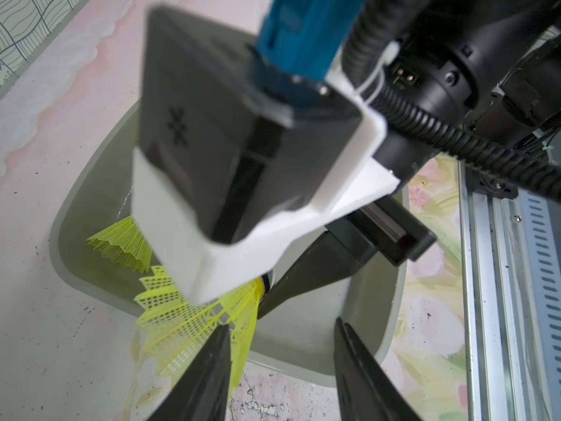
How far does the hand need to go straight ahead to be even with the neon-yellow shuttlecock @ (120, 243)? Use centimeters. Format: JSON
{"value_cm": 13.4}

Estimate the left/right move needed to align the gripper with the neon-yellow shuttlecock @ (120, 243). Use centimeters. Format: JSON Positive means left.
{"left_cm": 16.3}

